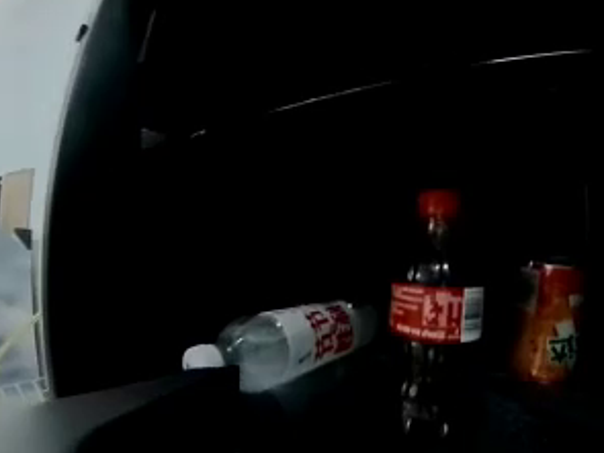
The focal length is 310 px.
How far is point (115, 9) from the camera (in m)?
0.160
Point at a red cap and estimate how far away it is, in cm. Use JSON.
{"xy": [433, 201], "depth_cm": 19.3}
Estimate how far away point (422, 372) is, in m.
0.175
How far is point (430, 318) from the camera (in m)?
0.170
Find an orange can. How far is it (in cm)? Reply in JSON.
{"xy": [555, 285], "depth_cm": 22.2}
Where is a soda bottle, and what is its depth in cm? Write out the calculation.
Location: (433, 304)
Opposite edges: (392, 313), (482, 313)
Apparent size = 482 - 392 = 90 px
Actual size ≈ 5.3 cm
Distance from the camera = focal length × actual size / apparent size = 310 × 5.3 / 90 = 18.3 cm
